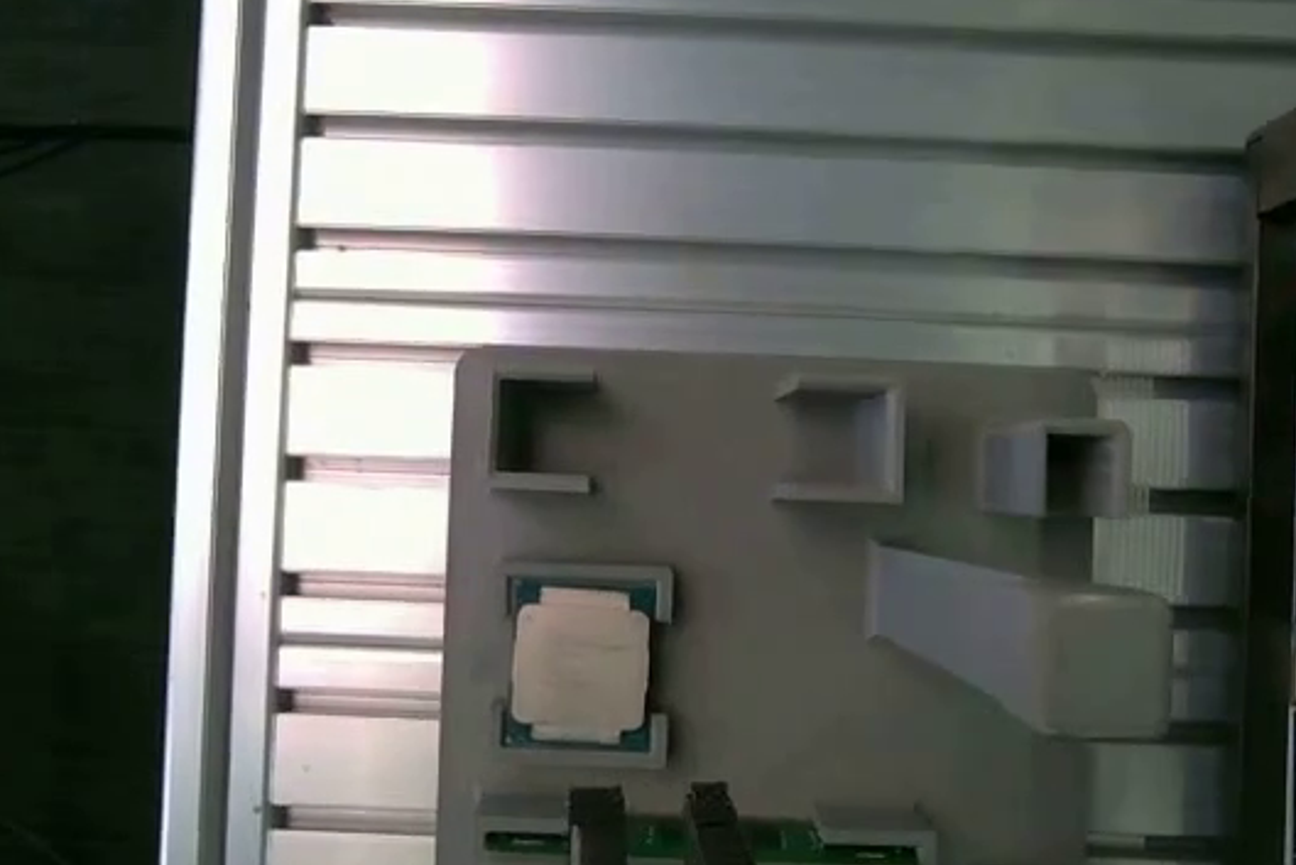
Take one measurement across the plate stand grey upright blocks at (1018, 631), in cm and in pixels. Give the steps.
Physical size ≈ 2.8 cm
Endpoints: (1004, 712), (1028, 579)
Apparent size = √((1028 − 1004)² + (712 − 579)²) = 135 px
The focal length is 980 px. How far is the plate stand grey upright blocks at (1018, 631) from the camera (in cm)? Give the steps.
Distance = focal length × physical size ÷ apparent size = 980 × 2.8 ÷ 135 = 20.3 cm
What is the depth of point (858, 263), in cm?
33.8
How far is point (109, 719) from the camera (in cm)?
116.9
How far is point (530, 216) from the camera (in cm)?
33.8
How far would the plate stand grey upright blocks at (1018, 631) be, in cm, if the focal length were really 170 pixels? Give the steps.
Distance = focal length × physical size ÷ apparent size = 170 × 2.8 ÷ 135 = 3.5 cm
